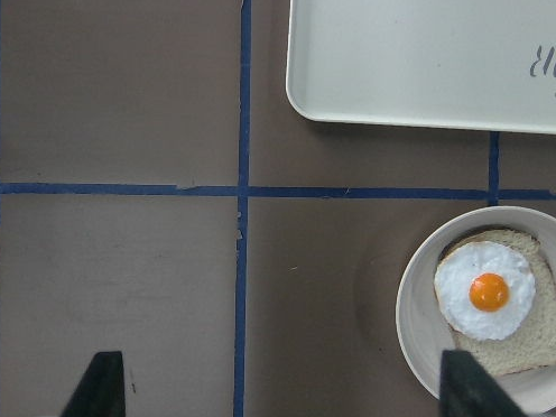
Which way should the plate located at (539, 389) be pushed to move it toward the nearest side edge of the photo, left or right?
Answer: Right.
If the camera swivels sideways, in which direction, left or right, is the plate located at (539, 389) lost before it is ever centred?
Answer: Left.
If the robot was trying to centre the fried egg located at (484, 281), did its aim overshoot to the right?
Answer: No.
